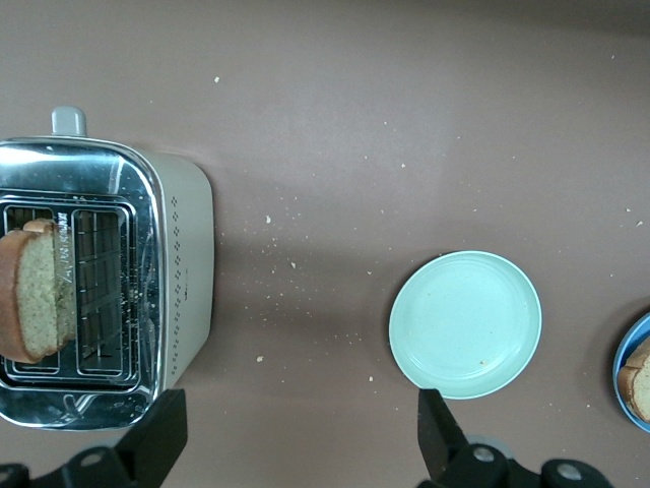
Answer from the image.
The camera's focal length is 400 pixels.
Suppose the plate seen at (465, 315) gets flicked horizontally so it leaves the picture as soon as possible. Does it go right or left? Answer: right
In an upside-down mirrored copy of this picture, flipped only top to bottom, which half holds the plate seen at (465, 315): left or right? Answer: right
